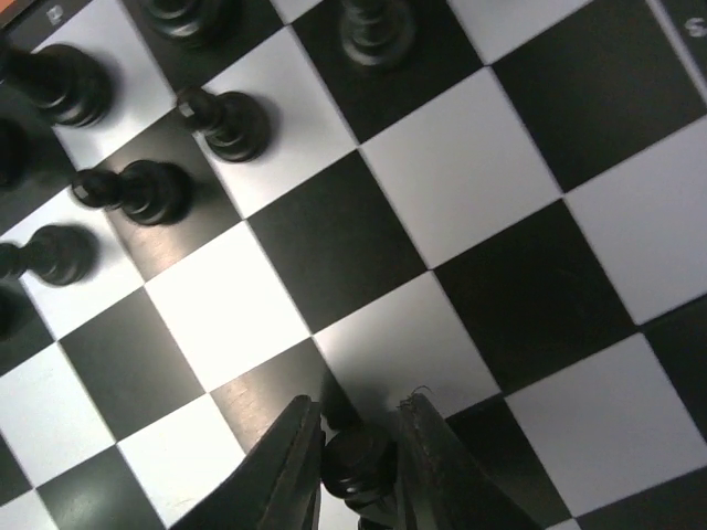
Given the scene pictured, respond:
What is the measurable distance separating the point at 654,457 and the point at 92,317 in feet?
0.449

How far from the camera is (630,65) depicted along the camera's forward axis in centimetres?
8.5

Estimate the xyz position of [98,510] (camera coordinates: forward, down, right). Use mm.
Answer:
(118, 68, -70)

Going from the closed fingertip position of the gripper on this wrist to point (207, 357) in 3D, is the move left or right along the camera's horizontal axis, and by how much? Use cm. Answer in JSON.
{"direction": "left", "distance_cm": 3.7}

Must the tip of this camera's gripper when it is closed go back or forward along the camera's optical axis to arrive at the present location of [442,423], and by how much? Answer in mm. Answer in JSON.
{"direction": "back", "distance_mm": 19}

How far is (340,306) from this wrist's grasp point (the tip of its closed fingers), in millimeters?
25

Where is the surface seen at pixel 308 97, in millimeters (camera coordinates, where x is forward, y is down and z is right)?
(96, -37, -10)

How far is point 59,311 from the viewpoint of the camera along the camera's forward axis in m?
0.113

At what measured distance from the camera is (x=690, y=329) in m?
0.088

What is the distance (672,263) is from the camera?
0.088 meters

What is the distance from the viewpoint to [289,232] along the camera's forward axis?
0.100 metres

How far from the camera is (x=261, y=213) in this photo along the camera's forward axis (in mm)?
101

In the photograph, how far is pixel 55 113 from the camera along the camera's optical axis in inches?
3.91

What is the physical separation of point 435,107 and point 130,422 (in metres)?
0.109

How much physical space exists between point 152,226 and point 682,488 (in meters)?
0.133

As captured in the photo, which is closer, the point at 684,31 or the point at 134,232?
the point at 684,31

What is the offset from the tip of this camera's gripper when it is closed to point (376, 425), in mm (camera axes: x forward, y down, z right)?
(4, 3, 4)

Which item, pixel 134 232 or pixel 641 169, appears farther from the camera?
pixel 134 232

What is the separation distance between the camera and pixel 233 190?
0.333 ft

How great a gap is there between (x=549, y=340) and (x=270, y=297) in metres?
0.064

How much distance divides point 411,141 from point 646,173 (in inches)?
1.90

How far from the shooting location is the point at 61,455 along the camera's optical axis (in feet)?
0.388

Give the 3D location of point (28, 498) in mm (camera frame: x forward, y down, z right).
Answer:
(122, 67, -92)

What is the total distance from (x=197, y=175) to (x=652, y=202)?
0.327 ft
